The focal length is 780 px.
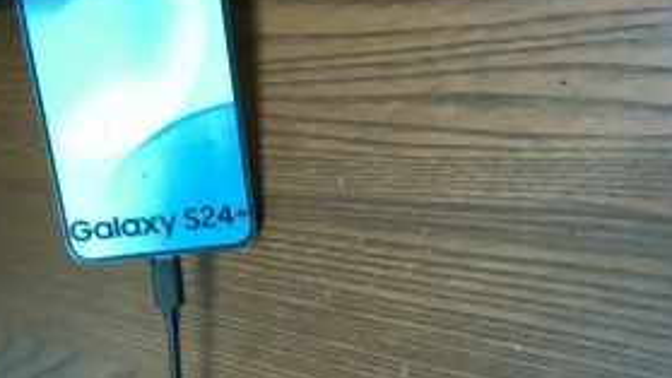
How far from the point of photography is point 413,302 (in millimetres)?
274

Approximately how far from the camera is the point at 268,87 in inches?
11.63

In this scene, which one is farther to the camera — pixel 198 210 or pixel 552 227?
pixel 198 210

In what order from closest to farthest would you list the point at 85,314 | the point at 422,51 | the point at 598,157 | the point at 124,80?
the point at 598,157 → the point at 422,51 → the point at 124,80 → the point at 85,314

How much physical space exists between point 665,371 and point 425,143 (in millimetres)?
94

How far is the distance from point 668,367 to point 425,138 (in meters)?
0.095

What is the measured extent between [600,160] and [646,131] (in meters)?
0.014

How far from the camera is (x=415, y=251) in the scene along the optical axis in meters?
0.270

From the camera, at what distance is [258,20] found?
0.965 feet

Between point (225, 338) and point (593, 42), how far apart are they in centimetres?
18.3

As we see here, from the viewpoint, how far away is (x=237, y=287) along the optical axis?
0.319 metres

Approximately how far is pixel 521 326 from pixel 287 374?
99 mm

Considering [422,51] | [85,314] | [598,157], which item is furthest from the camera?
[85,314]

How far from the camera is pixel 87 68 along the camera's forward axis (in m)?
0.282

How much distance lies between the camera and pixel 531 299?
0.250 meters

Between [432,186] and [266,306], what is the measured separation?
0.292 ft

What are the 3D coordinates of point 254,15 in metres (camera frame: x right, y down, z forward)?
(-0.032, -0.065, 0.296)

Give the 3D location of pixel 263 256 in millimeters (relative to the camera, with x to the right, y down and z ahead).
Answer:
(-29, 27, 308)

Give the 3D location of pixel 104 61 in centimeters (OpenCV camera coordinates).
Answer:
(-8.6, -4.8, 28.1)

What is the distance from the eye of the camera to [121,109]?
28.5cm

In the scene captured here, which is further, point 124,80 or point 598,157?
point 124,80

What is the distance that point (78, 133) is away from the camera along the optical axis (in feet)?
0.942

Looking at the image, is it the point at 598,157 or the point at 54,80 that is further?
the point at 54,80
